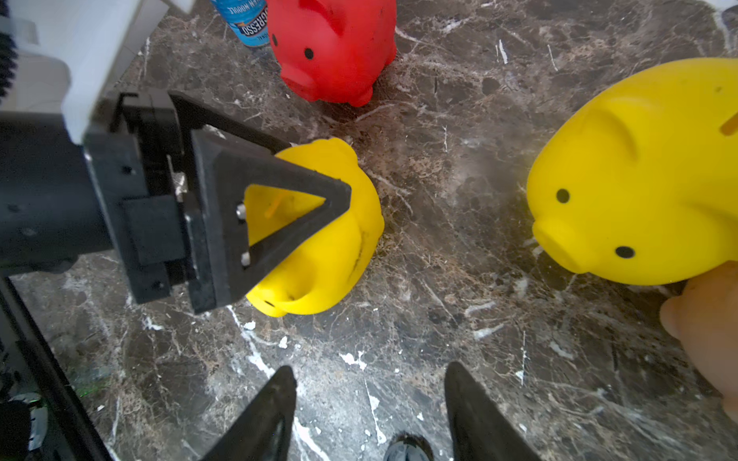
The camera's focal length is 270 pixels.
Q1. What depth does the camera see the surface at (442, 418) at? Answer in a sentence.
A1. From the viewpoint of this photo, the surface at (442, 418) is 20cm away.

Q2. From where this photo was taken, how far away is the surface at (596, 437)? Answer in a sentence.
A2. The estimated depth of the surface at (596, 437) from the camera is 17cm.

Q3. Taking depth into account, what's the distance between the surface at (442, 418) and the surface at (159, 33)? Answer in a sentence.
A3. The 3D distance between the surface at (442, 418) and the surface at (159, 33) comes to 58cm.

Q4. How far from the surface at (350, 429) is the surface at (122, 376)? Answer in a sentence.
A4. A string stretched from the surface at (122, 376) to the surface at (350, 429) would measure 25cm.

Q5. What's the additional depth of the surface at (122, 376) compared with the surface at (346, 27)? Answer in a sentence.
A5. Taking the surface at (346, 27) as the reference, the surface at (122, 376) is farther away by 8cm.

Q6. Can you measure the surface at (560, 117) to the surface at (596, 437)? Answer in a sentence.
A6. Between the surface at (560, 117) and the surface at (596, 437), the distance is 22cm.

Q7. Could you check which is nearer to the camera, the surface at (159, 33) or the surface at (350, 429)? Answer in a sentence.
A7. Depth-wise, of the surface at (159, 33) and the surface at (350, 429), the nearer is the surface at (350, 429).

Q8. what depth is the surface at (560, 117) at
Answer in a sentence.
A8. The photo places the surface at (560, 117) at a depth of 22cm.

